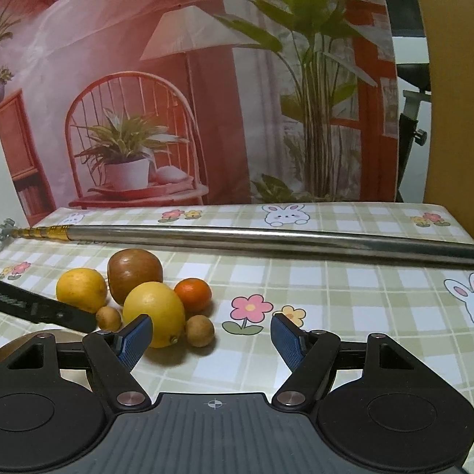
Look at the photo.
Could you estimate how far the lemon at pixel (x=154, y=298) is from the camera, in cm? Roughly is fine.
23 cm
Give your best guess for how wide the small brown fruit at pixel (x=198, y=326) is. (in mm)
25 mm
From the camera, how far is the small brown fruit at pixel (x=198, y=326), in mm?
230 mm
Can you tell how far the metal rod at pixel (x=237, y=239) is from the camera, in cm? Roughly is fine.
35 cm
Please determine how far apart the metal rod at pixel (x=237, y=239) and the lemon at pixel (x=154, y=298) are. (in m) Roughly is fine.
0.15 m
